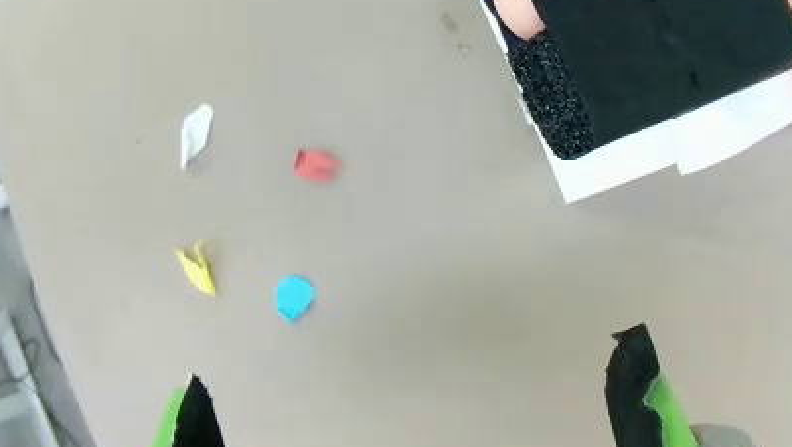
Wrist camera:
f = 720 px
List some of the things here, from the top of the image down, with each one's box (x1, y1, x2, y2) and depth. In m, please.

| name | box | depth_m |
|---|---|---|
| white paper scrap | [180, 103, 215, 170] | 0.371 |
| red paper scrap | [294, 150, 340, 182] | 0.340 |
| yellow paper scrap | [176, 241, 217, 297] | 0.370 |
| blue paper scrap | [277, 275, 316, 322] | 0.347 |

